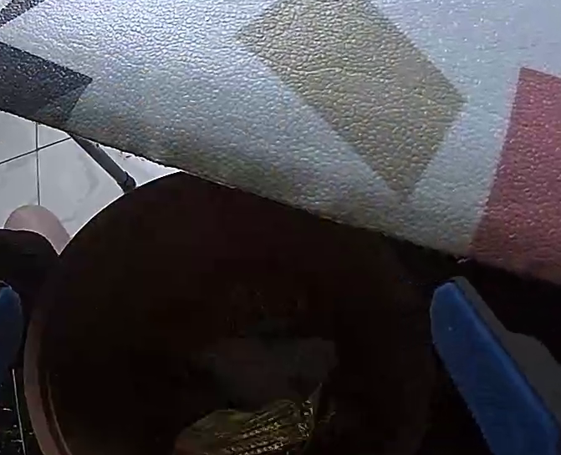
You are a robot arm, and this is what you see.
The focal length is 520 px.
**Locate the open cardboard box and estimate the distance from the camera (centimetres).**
I can't find the open cardboard box in this picture.

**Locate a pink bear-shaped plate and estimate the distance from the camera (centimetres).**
I don't see any pink bear-shaped plate in this image.

**What is the true 3D distance from the yellow wrapper at (254, 432) to the point at (498, 54)?**
approx 34.7 centimeters

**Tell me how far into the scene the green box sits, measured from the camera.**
I can't see the green box here.

**From the camera, how far is the point at (485, 180)?**
Roughly 15.3 centimeters.

